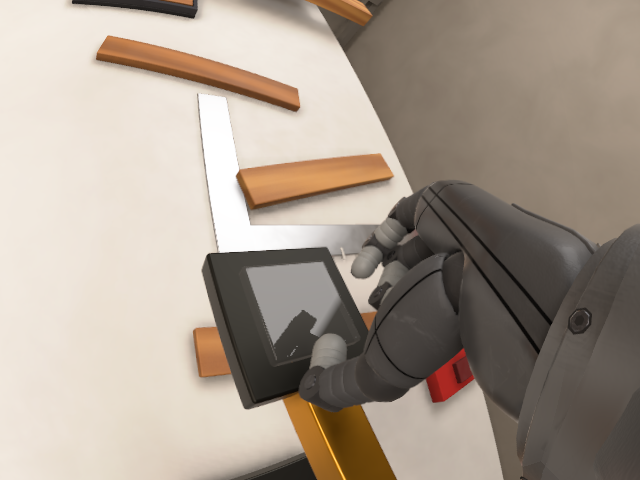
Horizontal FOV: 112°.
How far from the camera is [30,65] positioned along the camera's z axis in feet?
0.96

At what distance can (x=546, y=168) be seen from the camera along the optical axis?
1.36 metres

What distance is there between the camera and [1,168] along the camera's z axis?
24.0 cm

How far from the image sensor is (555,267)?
0.162 ft

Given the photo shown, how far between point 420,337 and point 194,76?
51.5cm

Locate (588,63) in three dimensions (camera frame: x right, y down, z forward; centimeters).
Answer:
(134.3, -88.3, 107.4)

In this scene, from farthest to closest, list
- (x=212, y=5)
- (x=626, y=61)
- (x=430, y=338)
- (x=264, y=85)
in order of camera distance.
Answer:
(x=626, y=61) → (x=212, y=5) → (x=264, y=85) → (x=430, y=338)

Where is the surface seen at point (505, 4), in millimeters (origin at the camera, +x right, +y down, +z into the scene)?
(1102, -1398, 1367)

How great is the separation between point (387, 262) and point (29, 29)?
644mm

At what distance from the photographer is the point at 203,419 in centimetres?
27.5

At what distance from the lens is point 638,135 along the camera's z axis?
93.6cm

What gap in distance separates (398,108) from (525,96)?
0.92 meters

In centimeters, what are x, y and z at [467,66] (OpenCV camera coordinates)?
(89.7, -105.5, 165.7)

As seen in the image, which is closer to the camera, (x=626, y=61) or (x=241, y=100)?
(x=241, y=100)

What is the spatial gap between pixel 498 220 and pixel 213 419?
12.45 inches

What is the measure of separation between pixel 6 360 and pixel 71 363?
0.07 m

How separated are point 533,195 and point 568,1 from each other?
1.14 meters

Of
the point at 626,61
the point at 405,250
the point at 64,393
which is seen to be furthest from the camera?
the point at 626,61

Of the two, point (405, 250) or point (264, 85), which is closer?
point (405, 250)

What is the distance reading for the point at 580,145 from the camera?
1.19 meters

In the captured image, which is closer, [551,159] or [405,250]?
[405,250]

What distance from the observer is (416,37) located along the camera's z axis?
192.8 cm

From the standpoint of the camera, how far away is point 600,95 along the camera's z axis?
106.1 centimetres
